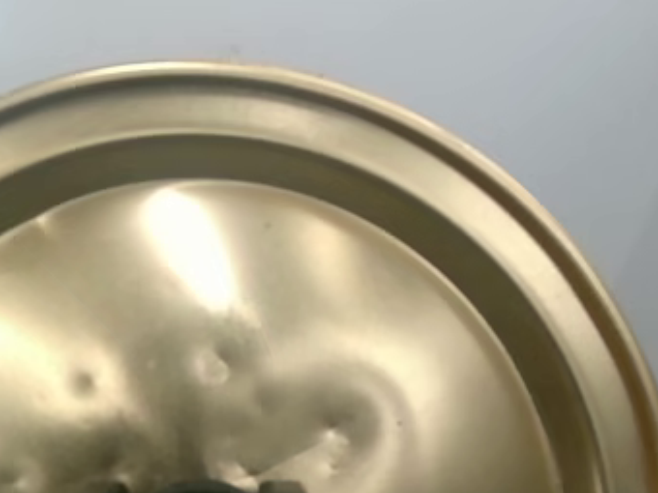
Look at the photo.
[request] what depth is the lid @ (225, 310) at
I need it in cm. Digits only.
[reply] 14.1
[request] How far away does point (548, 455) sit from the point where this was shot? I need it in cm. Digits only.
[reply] 14.1
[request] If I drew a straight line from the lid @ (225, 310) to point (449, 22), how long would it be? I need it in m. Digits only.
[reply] 0.436
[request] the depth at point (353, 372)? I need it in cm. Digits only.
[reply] 14.2
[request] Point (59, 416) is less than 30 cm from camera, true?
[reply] yes
